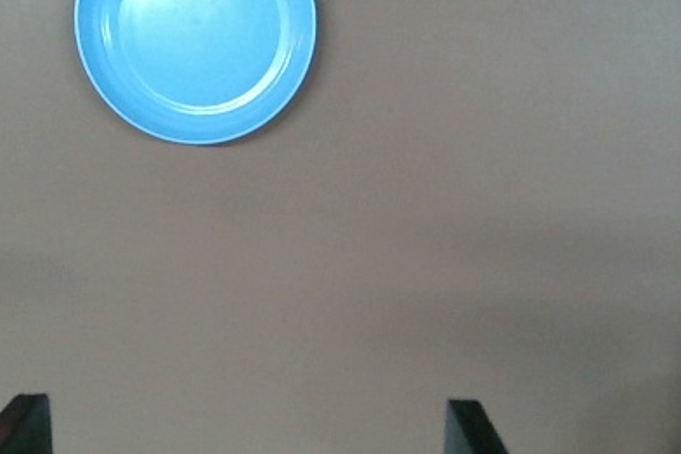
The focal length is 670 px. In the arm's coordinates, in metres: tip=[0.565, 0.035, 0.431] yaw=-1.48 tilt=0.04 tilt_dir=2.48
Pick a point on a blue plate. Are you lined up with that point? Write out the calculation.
Blue plate: pixel (196, 25)
Spot straight below the gripper: (294, 168)
Offset right in the picture ≈ -0.080 m
Offset up in the picture ≈ 0.124 m
Picture right, in the arm's axes = (cos(yaw), sin(yaw)) = (cos(-1.48), sin(-1.48)) = (0.091, -0.996)
Picture up, in the arm's axes = (-sin(yaw), cos(yaw)) = (0.996, 0.091)
Move = offset right * picture right + offset up * picture up = -0.080 * (0.091, -0.996) + 0.124 * (0.996, 0.091) = (0.116, 0.091) m
Target = tip + move = (0.565, 0.035) + (0.116, 0.091) = (0.681, 0.126) m
Distance to move = sqrt(0.116^2 + 0.091^2) = 0.147 m
Lined up (within 0.02 m)? 0.147 >= 0.02, so no
